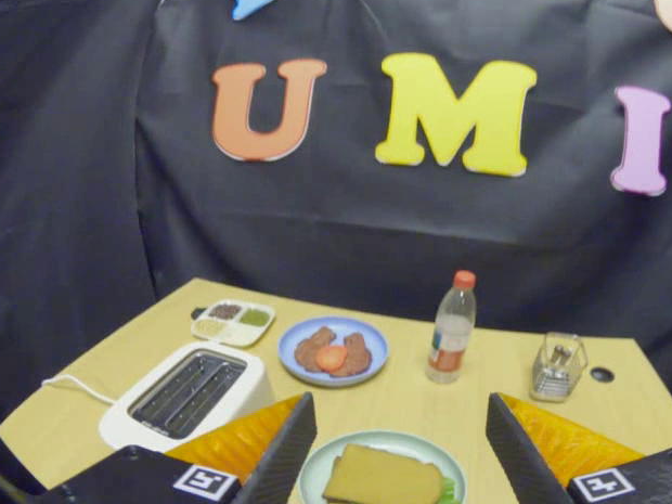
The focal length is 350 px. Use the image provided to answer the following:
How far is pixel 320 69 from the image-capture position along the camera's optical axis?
75.2 centimetres

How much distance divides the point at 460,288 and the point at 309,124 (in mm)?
581

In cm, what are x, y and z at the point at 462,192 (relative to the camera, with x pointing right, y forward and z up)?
(28.6, 75.5, 15.9)

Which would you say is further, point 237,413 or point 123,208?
point 123,208

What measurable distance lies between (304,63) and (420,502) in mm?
994

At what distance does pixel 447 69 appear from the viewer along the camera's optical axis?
66.8 cm

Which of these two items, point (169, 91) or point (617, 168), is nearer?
point (617, 168)

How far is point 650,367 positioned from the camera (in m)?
0.475

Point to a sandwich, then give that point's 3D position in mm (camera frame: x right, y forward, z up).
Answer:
[383,480], at (37, 323, -309)

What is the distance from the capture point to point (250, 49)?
76.8 centimetres

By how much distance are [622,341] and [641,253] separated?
271 millimetres

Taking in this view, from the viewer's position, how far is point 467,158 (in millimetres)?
724

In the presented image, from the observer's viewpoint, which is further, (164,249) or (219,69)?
(164,249)

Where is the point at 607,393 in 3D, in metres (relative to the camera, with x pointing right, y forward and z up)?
(0.478, 0.442, -0.311)

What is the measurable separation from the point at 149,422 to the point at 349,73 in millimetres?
852

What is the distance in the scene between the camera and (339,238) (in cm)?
87.1

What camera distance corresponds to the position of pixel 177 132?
34.02 inches

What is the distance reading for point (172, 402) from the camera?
302 millimetres
